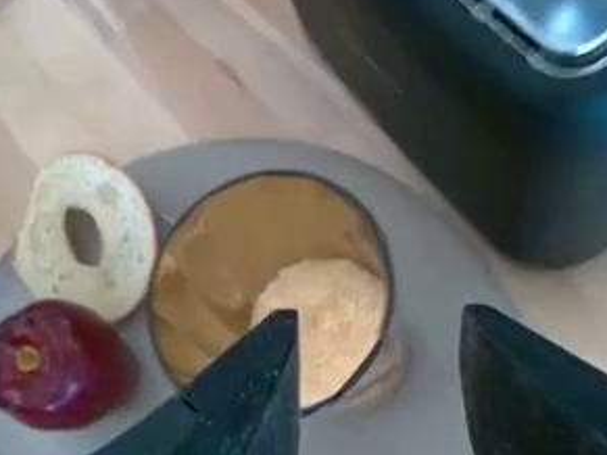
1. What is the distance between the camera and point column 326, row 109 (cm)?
43.1 cm
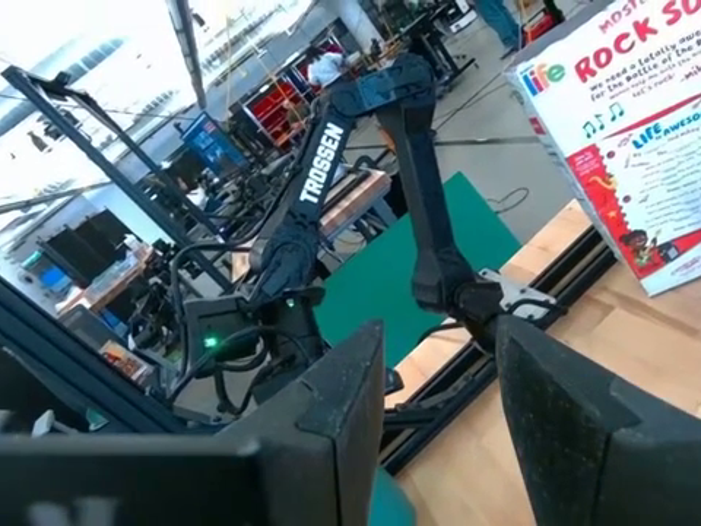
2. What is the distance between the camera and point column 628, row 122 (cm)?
43.0 cm
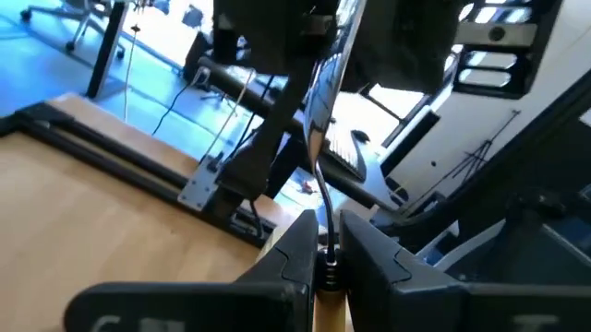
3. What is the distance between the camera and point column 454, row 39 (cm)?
13.7 cm
